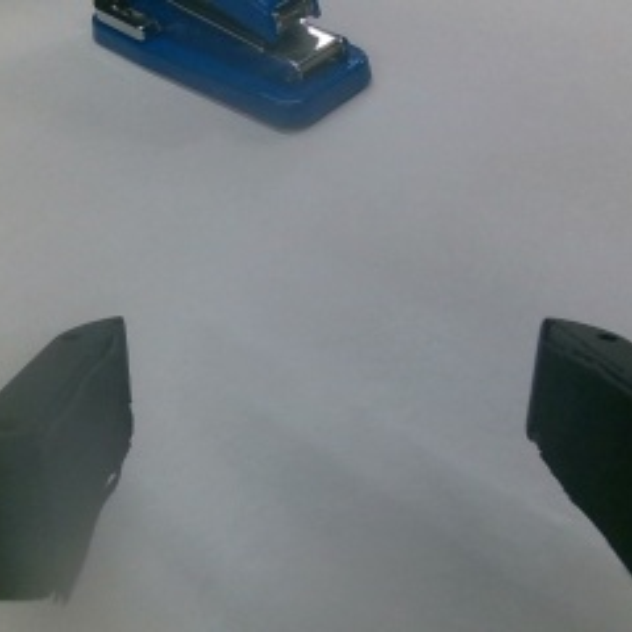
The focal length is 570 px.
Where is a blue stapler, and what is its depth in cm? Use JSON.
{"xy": [243, 48], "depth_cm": 21.4}
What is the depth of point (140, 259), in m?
0.18
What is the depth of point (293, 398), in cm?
14.3
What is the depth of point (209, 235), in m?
0.18
